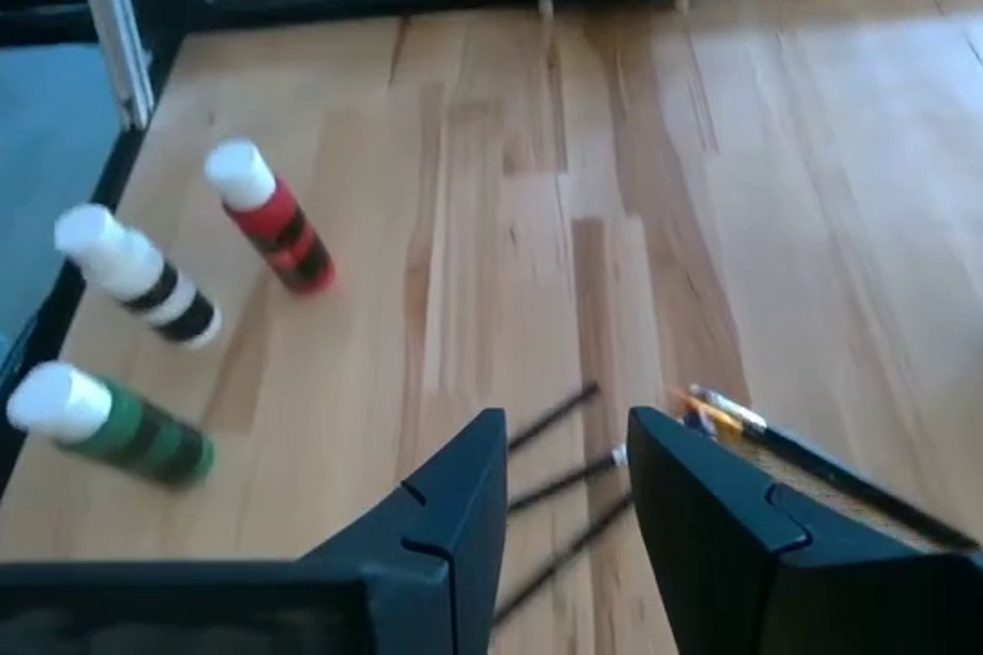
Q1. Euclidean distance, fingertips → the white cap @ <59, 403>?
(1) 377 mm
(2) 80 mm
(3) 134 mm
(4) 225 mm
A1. (4)

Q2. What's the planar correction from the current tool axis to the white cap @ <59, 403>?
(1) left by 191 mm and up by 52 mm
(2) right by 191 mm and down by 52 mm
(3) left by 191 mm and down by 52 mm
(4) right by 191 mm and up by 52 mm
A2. (3)

